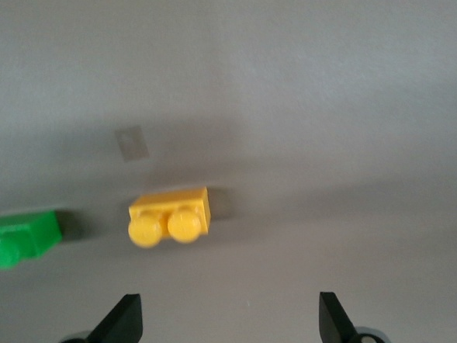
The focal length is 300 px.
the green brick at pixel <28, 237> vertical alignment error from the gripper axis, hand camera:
1 centimetre up
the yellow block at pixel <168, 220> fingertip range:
11 centimetres
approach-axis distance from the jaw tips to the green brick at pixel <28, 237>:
9 centimetres
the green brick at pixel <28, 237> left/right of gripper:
Left
